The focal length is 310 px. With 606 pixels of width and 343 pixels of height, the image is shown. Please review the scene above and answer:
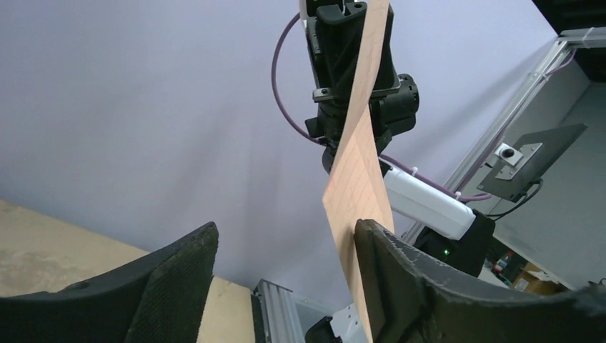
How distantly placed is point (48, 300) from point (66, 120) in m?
0.682

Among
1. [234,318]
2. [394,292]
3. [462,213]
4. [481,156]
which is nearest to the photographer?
[394,292]

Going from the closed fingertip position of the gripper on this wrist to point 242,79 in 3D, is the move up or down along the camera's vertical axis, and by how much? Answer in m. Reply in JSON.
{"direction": "up", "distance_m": 0.215}

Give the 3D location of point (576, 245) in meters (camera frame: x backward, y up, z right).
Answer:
(-2.387, -0.560, 2.111)

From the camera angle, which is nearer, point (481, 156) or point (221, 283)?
point (221, 283)

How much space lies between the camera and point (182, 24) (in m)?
0.565

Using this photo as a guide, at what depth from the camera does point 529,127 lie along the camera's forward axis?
2745 millimetres

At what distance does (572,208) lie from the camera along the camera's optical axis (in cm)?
252.3

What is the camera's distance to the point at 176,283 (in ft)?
0.325

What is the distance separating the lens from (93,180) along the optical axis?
62.2 centimetres

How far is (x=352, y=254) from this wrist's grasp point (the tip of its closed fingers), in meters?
0.034

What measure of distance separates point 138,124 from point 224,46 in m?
0.231

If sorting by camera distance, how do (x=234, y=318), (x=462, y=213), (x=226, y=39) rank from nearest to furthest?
(x=462, y=213)
(x=226, y=39)
(x=234, y=318)

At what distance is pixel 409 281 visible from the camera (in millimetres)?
87

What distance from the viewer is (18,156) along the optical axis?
0.580 m

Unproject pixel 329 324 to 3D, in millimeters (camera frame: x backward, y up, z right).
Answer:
(-539, -264, 39)

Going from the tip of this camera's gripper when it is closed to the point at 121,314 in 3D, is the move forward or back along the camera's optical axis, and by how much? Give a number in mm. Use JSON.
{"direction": "back", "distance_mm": 79}

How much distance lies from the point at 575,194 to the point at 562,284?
30.74 inches

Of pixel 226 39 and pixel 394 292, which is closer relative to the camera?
pixel 394 292

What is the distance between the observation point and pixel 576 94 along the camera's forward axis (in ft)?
9.000

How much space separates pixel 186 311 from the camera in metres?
0.108

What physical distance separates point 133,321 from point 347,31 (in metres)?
0.265

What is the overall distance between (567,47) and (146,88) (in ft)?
3.117

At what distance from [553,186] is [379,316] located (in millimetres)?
3385

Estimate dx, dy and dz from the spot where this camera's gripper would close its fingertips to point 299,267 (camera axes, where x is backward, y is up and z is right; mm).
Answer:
(-670, -224, -13)

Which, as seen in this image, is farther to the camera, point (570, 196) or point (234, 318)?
point (570, 196)

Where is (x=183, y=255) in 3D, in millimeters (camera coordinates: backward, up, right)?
(-105, -28, -43)
